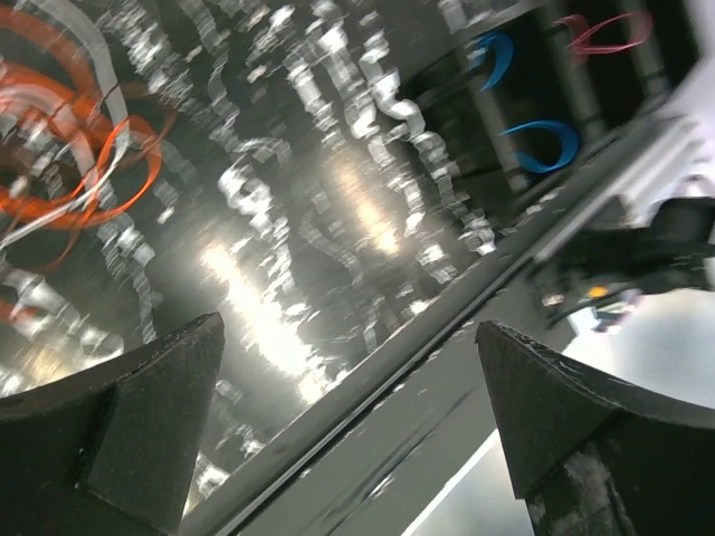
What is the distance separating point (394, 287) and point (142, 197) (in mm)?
226

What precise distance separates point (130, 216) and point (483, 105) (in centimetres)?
29.0

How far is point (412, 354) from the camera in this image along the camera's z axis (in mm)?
431

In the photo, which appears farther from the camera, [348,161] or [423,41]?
[423,41]

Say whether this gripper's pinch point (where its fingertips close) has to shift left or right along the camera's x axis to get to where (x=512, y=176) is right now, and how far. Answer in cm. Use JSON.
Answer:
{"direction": "right", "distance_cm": 13.5}

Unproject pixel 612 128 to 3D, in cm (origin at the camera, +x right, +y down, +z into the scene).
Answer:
(30.4, -17.2, 51.7)

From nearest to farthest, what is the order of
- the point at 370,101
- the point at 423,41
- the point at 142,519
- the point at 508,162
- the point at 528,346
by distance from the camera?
1. the point at 142,519
2. the point at 528,346
3. the point at 508,162
4. the point at 370,101
5. the point at 423,41

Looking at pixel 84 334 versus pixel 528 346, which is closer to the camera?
pixel 528 346

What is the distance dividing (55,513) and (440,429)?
40.6 centimetres

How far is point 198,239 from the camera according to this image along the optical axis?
333 millimetres

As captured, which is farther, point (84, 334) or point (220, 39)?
point (220, 39)

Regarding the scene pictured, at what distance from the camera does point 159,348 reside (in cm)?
10.6

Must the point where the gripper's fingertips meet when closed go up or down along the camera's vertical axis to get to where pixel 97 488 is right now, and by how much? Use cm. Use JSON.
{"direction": "down", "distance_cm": 1.8}

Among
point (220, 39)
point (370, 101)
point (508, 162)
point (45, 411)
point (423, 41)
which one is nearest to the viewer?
point (45, 411)

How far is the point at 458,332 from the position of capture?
1.463ft

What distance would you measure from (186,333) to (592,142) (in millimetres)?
435

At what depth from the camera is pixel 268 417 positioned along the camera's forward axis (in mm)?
360

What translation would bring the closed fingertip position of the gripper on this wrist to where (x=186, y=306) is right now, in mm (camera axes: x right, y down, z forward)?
(-130, 7, 181)

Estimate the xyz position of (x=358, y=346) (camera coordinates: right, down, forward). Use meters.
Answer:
(-0.001, 0.068, 0.396)

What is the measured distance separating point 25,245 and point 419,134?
0.333 m

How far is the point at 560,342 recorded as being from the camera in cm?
51.1

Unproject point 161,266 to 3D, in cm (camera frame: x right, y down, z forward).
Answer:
(-14.7, -0.4, 32.2)

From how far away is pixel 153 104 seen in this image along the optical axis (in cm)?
31.8

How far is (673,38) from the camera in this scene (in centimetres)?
51.8

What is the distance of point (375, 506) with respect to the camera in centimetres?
40.0

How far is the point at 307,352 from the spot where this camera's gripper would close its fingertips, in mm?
234

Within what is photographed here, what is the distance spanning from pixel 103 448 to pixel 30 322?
0.273 metres
